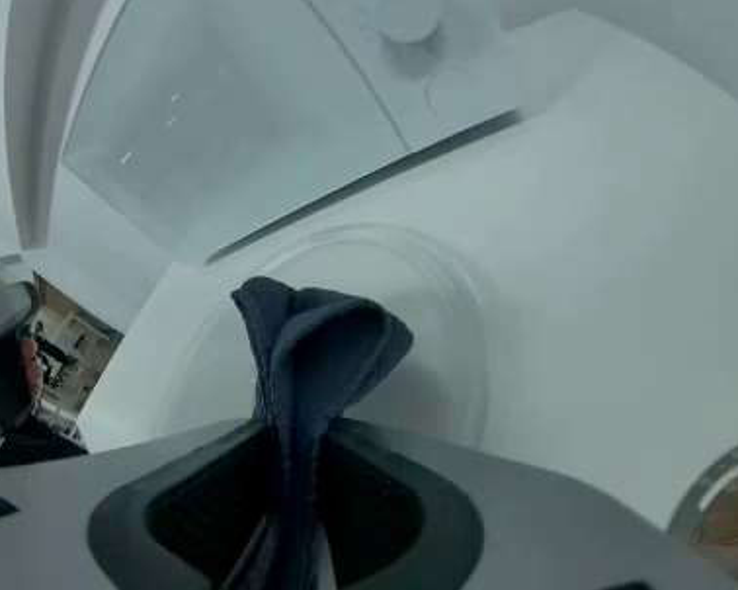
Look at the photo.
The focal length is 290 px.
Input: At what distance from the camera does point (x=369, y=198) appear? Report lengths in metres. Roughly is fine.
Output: 0.26
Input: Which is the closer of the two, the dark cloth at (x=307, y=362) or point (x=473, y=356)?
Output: dark cloth at (x=307, y=362)
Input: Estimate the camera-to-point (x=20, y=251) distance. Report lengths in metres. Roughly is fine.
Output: 1.35
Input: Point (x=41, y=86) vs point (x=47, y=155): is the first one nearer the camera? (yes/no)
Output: Yes
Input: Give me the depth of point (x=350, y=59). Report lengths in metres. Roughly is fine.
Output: 0.17
